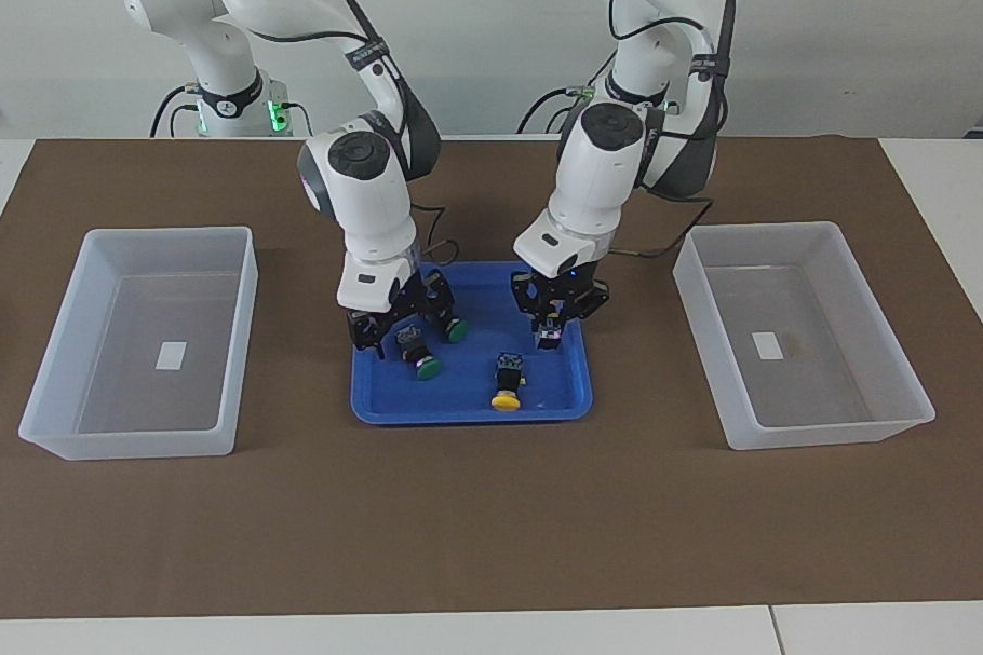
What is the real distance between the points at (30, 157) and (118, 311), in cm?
40.5
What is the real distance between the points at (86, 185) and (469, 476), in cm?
83.3
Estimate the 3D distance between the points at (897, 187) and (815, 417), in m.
0.535
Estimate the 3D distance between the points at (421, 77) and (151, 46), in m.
0.733
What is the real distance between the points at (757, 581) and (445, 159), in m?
0.805
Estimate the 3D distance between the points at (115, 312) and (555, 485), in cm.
69.7
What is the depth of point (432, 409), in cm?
92.8
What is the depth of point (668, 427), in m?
0.923
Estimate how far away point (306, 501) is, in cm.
85.3
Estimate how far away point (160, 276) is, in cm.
104.8
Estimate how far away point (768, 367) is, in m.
0.975
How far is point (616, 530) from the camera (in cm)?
84.0
